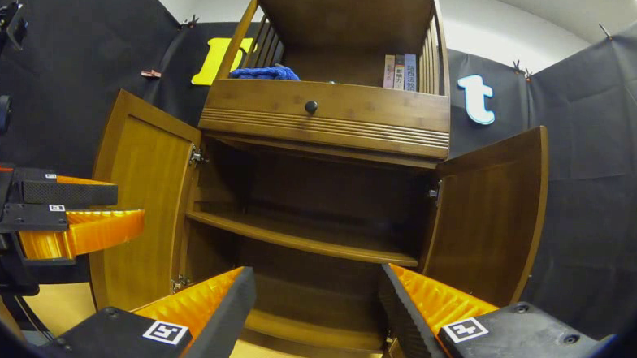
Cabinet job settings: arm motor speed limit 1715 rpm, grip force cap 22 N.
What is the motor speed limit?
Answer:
1715 rpm
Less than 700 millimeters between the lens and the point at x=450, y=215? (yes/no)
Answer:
Yes.
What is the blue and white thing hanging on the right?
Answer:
It is a cutout shaped like a lowercase letter t.
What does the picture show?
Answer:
A robot's grippers with orange fingers are in front of a wooden cabinet with its two doors open and its shelves empty, against black sheeting.
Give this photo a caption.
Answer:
Robot grippers facing an open wooden cabinet with bare shelves.
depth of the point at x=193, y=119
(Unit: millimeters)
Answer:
1055
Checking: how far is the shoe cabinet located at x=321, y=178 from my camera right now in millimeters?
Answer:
851
